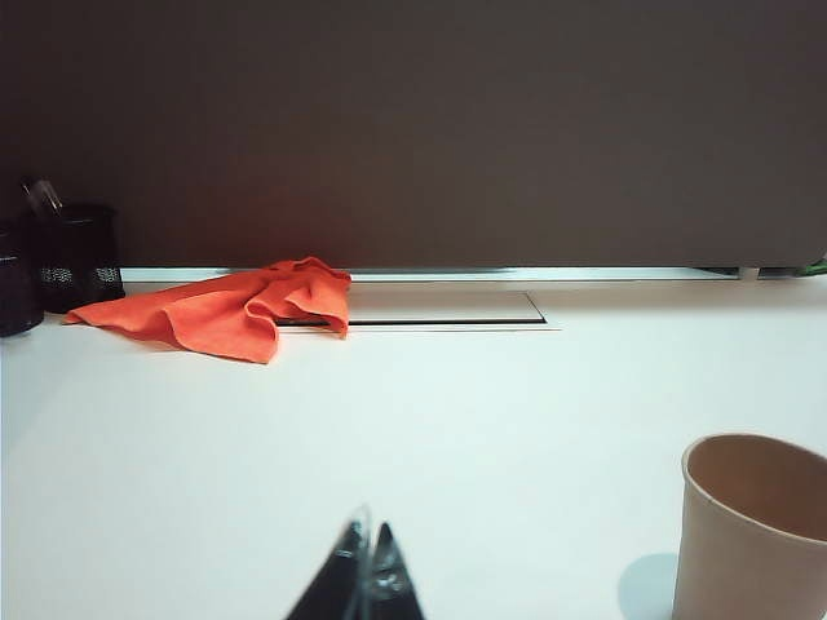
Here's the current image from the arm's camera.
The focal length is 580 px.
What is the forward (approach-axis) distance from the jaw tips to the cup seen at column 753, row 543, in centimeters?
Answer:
Along the gripper's pointing direction, the cup seen at column 753, row 543 lies ahead of the fingertips by 9.5 cm.
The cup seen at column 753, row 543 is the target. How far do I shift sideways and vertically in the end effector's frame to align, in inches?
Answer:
The in-plane displacement from the gripper axis to the cup seen at column 753, row 543 amounts to 5.4 in right and 4.4 in down.
